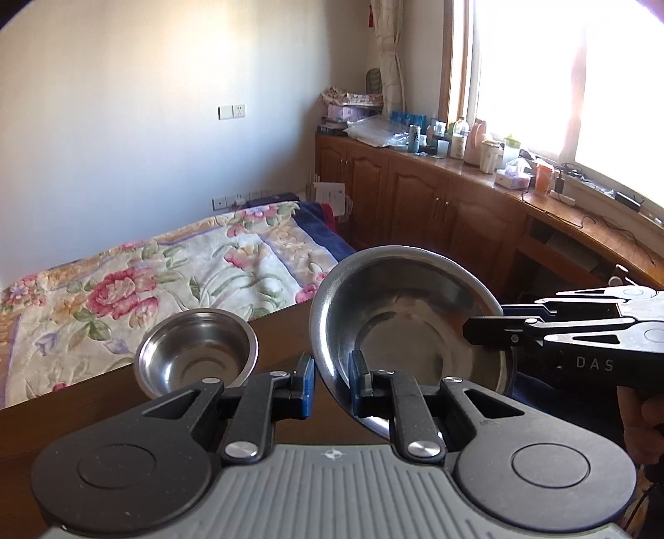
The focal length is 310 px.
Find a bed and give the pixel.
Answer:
(166, 265)

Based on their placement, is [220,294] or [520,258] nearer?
[220,294]

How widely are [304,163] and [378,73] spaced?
2.748 ft

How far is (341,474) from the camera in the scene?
5.4cm

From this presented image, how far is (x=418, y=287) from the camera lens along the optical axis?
0.211 m

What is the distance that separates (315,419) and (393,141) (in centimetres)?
150.9

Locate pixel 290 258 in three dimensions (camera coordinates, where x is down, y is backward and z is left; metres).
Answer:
(-0.102, -1.014, 0.146)

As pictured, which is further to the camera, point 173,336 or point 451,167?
point 451,167

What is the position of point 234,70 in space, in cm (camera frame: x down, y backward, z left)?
(-130.3, -143.1, 59.5)

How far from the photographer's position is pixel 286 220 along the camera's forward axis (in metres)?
1.210

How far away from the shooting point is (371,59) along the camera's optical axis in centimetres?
172.5

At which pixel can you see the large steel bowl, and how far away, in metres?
(409, 328), 0.209 metres

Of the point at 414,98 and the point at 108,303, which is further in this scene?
the point at 414,98

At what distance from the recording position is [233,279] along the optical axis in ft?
2.990

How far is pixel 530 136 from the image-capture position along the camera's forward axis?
1217mm

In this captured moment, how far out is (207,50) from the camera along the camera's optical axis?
4.179ft

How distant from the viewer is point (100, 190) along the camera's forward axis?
137.1cm

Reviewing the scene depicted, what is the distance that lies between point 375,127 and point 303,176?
0.672 metres

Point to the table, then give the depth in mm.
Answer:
[83, 419], 232 mm

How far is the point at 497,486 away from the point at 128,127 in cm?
197.3

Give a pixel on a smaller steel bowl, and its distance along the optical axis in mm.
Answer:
(197, 357), 317 mm
